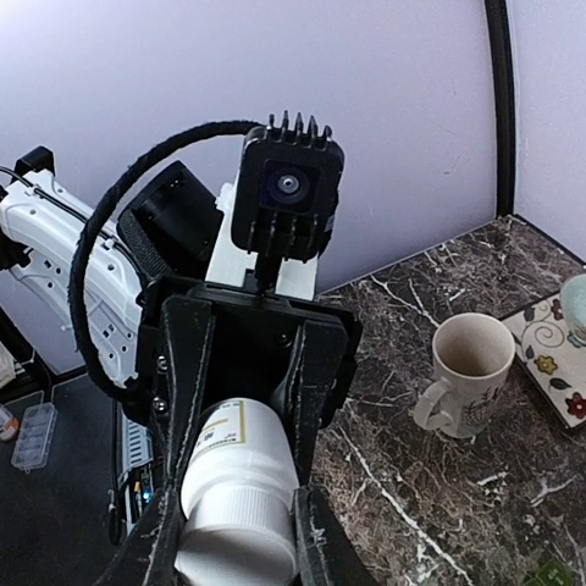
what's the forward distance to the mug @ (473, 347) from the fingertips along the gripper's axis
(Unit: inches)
11.6 inches
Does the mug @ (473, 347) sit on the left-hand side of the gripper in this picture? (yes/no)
no
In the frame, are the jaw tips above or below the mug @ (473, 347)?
below
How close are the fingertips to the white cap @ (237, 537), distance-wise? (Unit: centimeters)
1.9 centimeters
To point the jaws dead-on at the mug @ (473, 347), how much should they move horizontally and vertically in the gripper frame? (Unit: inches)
right 10.6 inches and down 5.9 inches
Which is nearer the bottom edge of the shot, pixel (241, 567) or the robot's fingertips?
pixel (241, 567)
